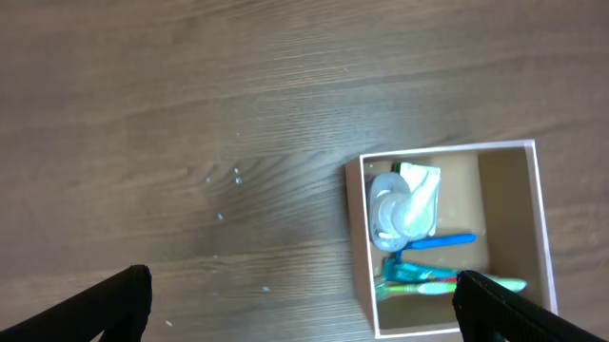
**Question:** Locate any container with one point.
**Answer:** (540, 218)

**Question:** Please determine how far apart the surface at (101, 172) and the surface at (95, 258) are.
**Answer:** 116 millimetres

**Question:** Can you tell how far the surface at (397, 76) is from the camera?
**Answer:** 432 millimetres

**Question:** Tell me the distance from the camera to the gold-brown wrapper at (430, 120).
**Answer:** I can't spot any gold-brown wrapper.

